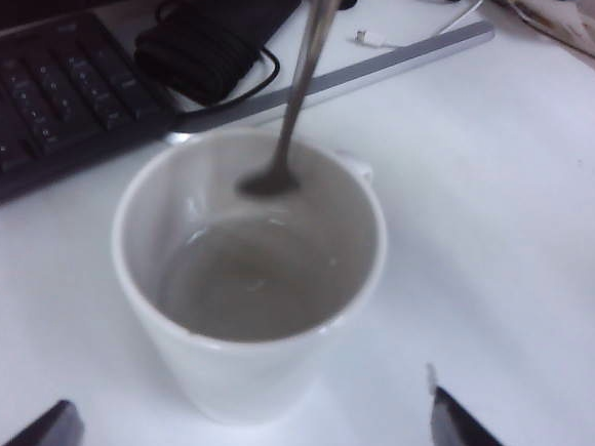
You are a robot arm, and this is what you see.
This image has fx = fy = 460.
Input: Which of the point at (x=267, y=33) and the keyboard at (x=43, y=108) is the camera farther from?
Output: The point at (x=267, y=33).
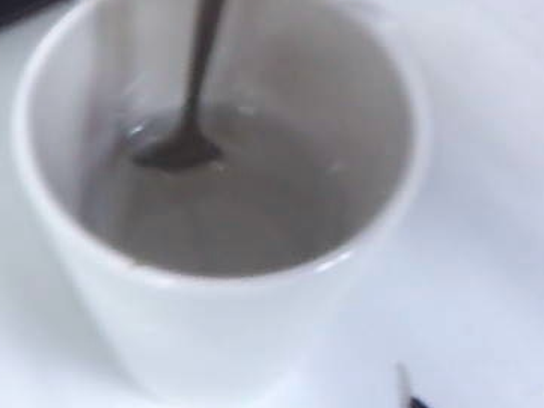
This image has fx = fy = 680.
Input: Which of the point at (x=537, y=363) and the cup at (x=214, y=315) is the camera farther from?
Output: The point at (x=537, y=363).
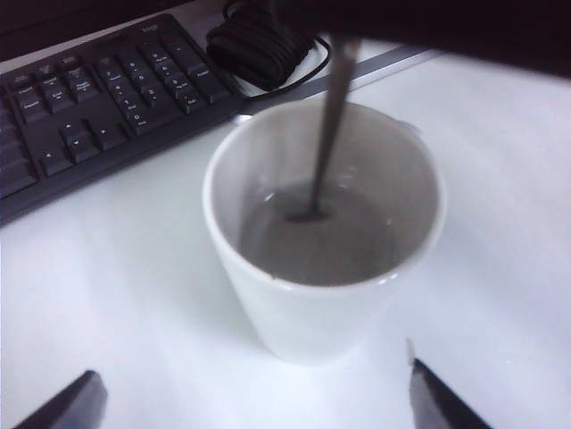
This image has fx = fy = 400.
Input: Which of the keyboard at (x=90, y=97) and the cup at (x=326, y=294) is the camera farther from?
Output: The keyboard.
